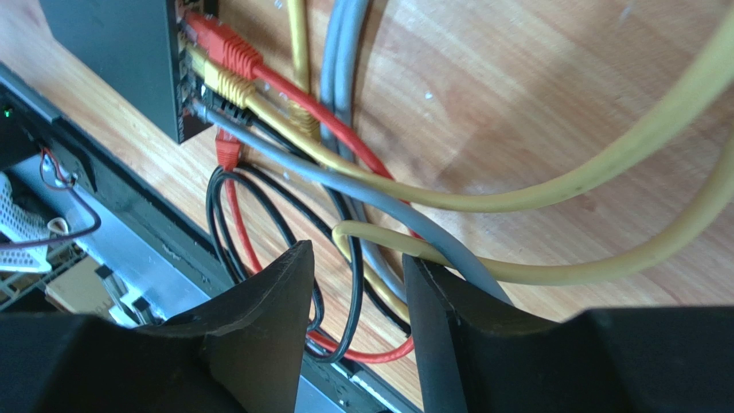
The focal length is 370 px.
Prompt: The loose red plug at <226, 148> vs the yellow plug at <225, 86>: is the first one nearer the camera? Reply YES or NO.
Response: NO

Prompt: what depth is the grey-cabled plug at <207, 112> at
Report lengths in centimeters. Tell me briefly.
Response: 18.3 cm from the camera.

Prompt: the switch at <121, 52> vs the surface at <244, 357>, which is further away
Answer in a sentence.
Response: That would be the switch at <121, 52>.

